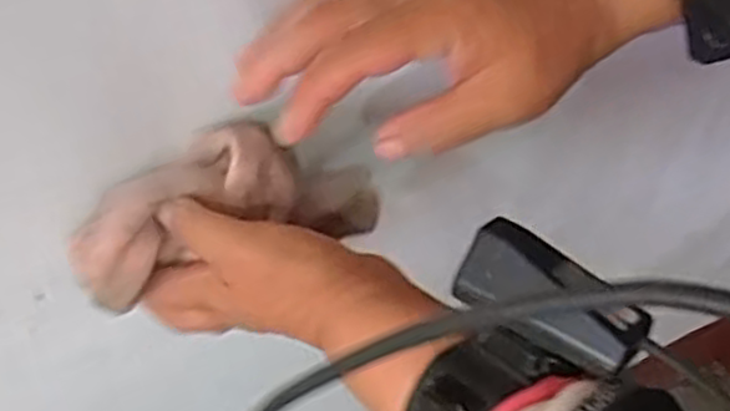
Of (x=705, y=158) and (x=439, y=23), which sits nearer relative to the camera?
(x=439, y=23)

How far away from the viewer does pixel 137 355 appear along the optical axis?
1.712 ft

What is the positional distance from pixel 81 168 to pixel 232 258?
9.7 cm

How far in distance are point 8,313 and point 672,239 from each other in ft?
1.987

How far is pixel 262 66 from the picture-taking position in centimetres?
33.7

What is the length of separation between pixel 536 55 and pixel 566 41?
1.6cm

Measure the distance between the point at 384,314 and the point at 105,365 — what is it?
24.1 centimetres

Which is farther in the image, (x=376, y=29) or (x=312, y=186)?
(x=312, y=186)

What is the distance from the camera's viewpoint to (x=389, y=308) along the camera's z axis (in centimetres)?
34.8

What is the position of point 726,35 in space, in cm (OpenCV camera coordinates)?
(13.7, -6.4, 31.8)

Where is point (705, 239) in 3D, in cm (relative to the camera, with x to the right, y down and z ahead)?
(34.0, 3.4, 83.9)

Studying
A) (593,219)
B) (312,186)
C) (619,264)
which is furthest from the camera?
(619,264)

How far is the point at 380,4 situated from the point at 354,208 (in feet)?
0.409

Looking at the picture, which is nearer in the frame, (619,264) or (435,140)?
(435,140)

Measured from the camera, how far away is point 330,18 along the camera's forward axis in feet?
1.094

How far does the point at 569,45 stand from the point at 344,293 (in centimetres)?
13.4

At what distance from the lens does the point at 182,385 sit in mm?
575

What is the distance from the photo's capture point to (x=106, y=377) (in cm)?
52.5

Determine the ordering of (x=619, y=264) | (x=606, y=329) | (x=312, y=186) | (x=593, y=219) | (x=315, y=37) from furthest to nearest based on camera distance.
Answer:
(x=619, y=264) → (x=593, y=219) → (x=312, y=186) → (x=315, y=37) → (x=606, y=329)

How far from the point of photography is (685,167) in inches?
28.58

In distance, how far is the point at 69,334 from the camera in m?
0.475

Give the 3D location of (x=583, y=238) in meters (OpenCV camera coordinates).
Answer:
(0.187, 0.028, 0.719)

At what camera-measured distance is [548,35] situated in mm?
325
